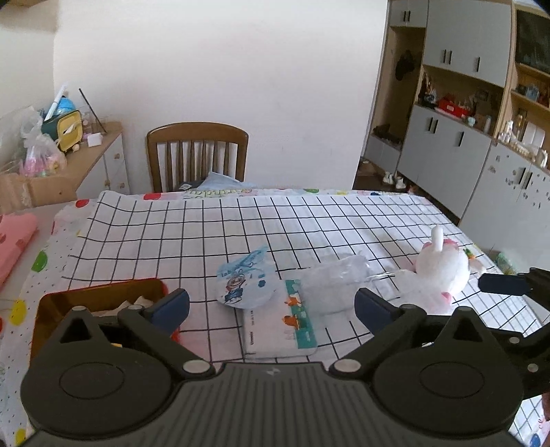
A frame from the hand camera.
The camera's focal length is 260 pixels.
Of the two, the side cabinet at (86,158) and point (136,153), the farther is point (136,153).
Of the two, point (451,113) and point (219,199), the farther is point (451,113).
Of the two, the wooden chair at (198,155) and the red tin box at (100,297), the farther is the wooden chair.
Of the two, point (345,290) and the flat white pack at (278,323), the farther is point (345,290).
Of the two, point (473,112) and the white plush bunny at (442,266), the farther is point (473,112).
Of the two, point (417,149) and the blue printed pouch at (244,282), the farther is point (417,149).
